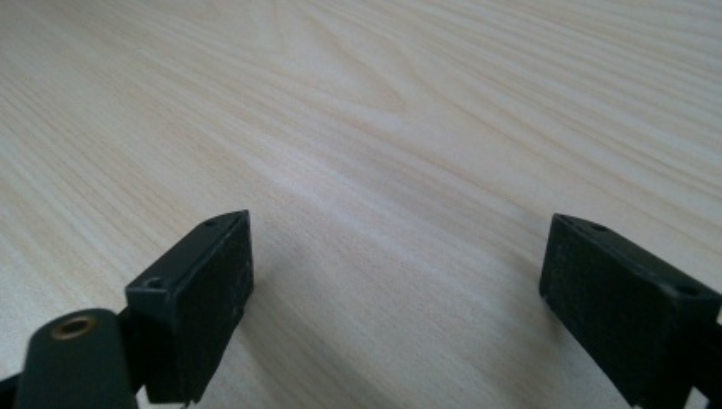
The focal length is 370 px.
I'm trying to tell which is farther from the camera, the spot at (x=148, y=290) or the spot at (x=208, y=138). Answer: the spot at (x=208, y=138)
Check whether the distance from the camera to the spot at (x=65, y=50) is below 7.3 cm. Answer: no
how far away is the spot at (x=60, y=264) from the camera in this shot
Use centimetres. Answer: 10.5 cm
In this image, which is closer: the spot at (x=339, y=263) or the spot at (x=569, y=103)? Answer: the spot at (x=339, y=263)
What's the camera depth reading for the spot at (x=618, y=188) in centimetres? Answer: 11.8 cm
